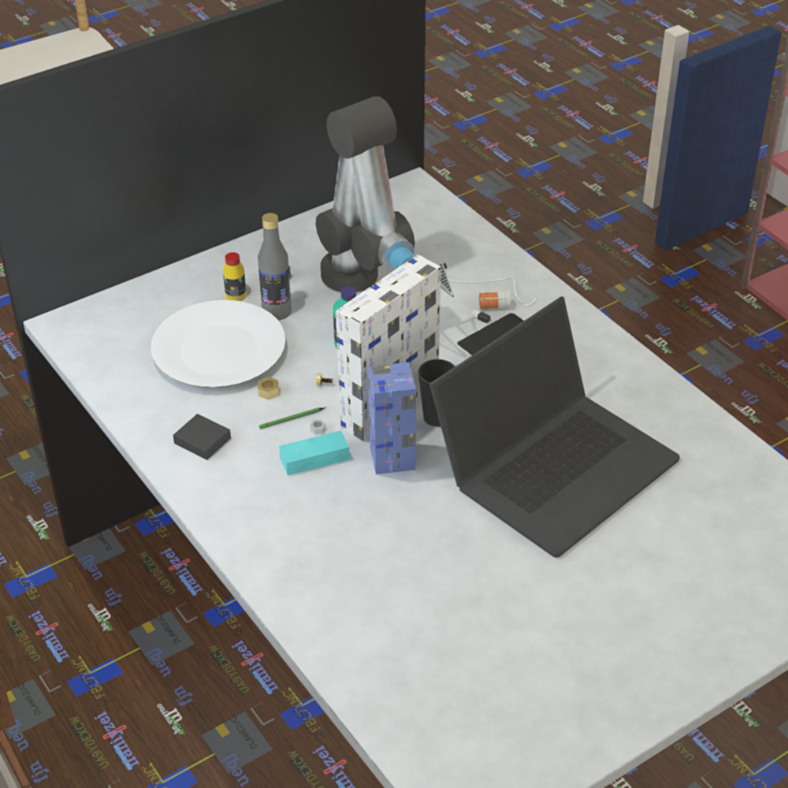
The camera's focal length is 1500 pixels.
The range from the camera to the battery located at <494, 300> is 3.02 meters.
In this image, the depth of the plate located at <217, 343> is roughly 2.96 meters.
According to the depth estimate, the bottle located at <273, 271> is 2.94 meters from the camera.
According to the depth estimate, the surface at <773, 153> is 3.87 meters from the camera.
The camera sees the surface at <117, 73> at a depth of 2.82 meters.
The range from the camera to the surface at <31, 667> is 3.21 meters.
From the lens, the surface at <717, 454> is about 2.73 meters away.
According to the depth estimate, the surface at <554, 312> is 2.73 meters from the camera.
